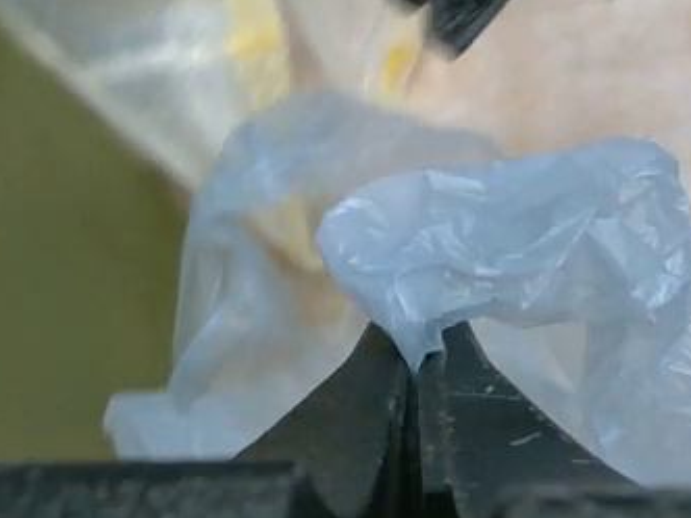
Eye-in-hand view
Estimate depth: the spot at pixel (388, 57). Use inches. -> approximately 19.8 inches
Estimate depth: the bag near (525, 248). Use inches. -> approximately 5.4 inches
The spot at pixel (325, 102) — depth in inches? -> approximately 15.6 inches
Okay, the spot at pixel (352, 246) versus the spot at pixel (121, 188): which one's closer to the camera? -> the spot at pixel (352, 246)
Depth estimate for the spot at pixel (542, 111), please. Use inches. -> approximately 18.9 inches
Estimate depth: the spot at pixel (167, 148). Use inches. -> approximately 16.4 inches
